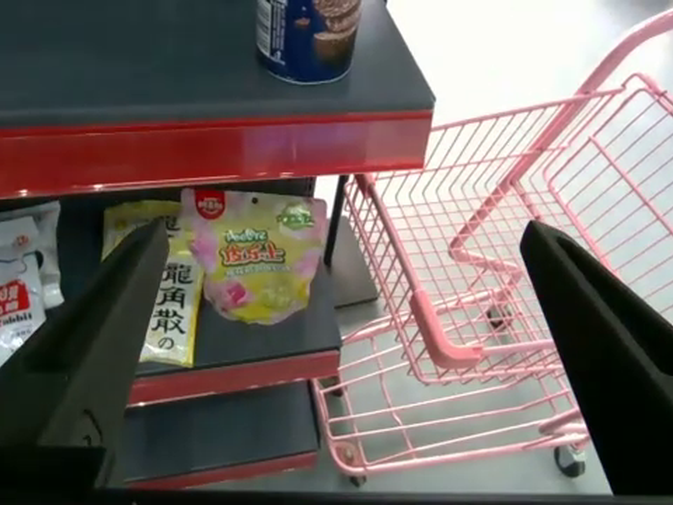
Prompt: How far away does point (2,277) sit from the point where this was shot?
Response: 22.6in

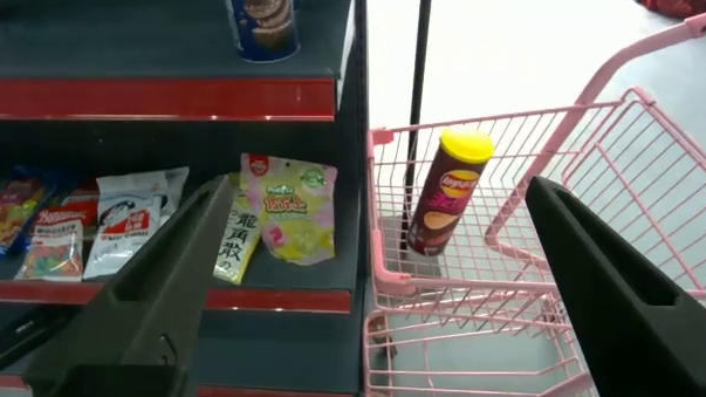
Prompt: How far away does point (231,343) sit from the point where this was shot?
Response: 40.1in

